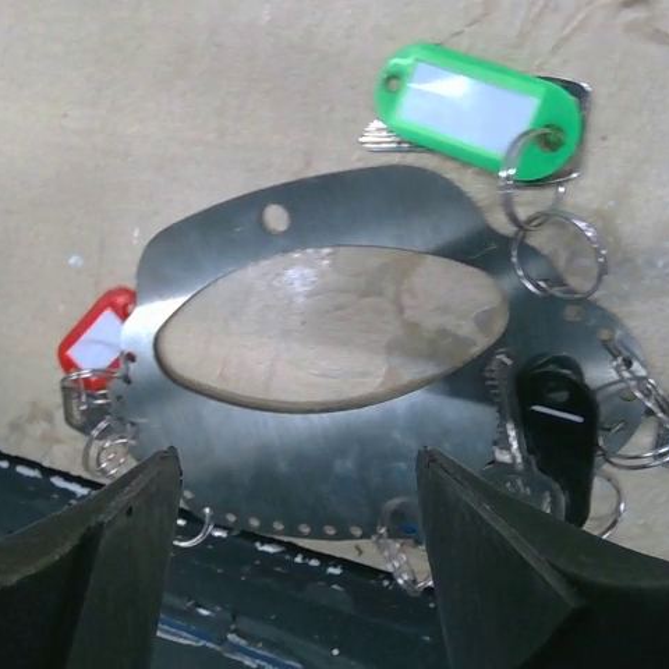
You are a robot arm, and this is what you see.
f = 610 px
Operator: Trimming the picture strip by strip from its bottom, does the red tag located at 88,349 survive longer than the green-tagged key located at 462,103?
Robot: No
Operator: Tap the red tag located at 88,349 on its right side, camera view. Does the red tag located at 88,349 end up closer or farther, relative to the green-tagged key located at 462,103?
Robot: Farther
Operator: Which edge of the photo, left or right, is the red tag located at 88,349 nearer to?
Robot: Left
Operator: Which side should I shove the green-tagged key located at 462,103 from, left or right, so it slides out of the frame across the closer side edge?
Robot: Left
Operator: After a quarter turn clockwise of the image, which of the green-tagged key located at 462,103 or the red tag located at 88,349 lies closer to the right edge?
Robot: The green-tagged key
